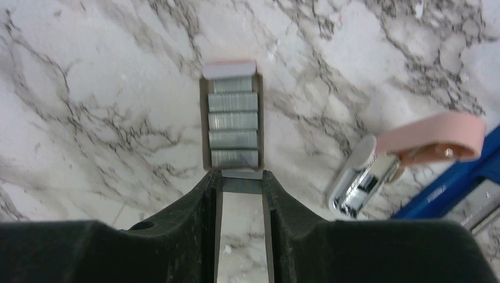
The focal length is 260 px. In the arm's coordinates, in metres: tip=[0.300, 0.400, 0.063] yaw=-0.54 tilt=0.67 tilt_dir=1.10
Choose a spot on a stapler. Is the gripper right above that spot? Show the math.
Stapler: at (443, 138)
Spot straight below the gripper: (243, 172)
Gap right in the image ≈ 0.095 m
Gap up in the image ≈ 0.027 m
Image right, in the arm's axes = (cos(yaw), sin(yaw)) = (cos(-0.54), sin(-0.54)) = (0.858, -0.514)
Image up, in the arm's axes = (-sin(yaw), cos(yaw)) = (0.514, 0.858)
Move = gap right × image right + gap up × image up = 0.095 × (0.858, -0.514) + 0.027 × (0.514, 0.858) = (0.095, -0.026) m
Goal = tip + move = (0.300, 0.400) + (0.095, -0.026) = (0.395, 0.374) m
Distance to move = √(0.095² + (-0.026)²) = 0.098 m
Lined up (within 0.02 m)? 0.098 ≥ 0.02, so no
